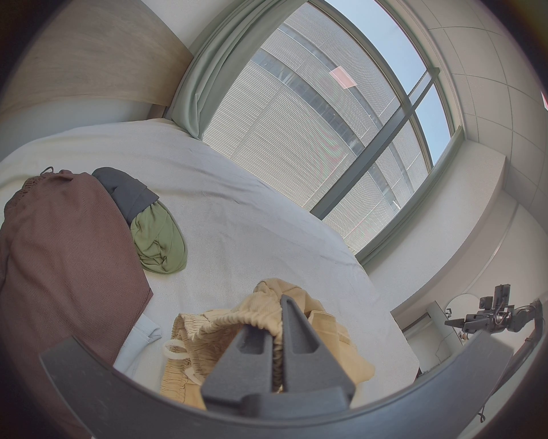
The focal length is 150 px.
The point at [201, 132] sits 0.90 metres from the camera.
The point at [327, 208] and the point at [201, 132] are 1.29 metres apart.
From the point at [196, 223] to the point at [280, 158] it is 1.06 metres.
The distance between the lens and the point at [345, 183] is 1.37 metres.
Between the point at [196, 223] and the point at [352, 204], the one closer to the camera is the point at [196, 223].
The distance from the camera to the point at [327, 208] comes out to 1.45 metres.
